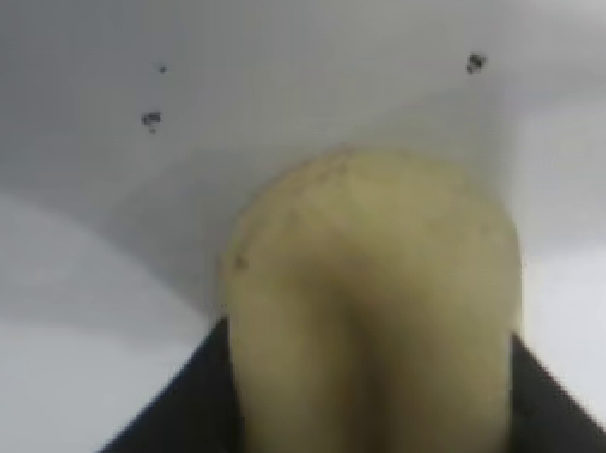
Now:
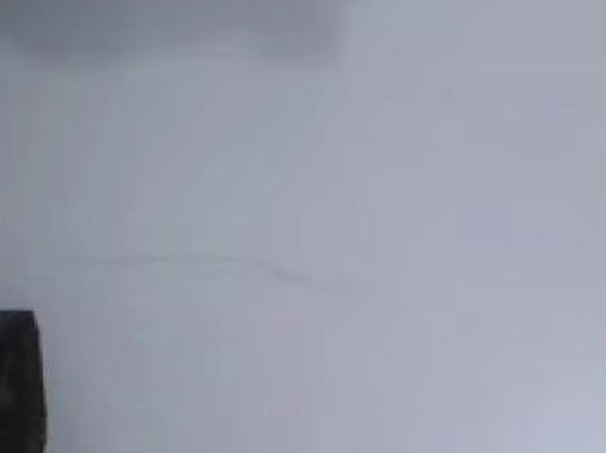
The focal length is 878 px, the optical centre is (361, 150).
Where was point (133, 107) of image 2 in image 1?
out of view
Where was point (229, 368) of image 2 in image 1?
out of view
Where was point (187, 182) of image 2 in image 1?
out of view
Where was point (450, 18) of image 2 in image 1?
out of view
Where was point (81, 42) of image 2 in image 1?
out of view
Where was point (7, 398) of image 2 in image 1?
on the gripper
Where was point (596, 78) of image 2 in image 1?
out of view
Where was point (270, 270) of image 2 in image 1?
out of view
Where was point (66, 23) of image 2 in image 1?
out of view
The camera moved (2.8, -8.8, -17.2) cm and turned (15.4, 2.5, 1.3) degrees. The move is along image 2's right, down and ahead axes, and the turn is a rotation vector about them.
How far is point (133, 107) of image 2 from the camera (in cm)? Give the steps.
Match in image 1: out of view, so can't triangulate
Depth by eye ≈ 30.5 cm
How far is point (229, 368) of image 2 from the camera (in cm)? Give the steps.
Match in image 1: out of view, so can't triangulate
Depth by eye ≈ 30.5 cm
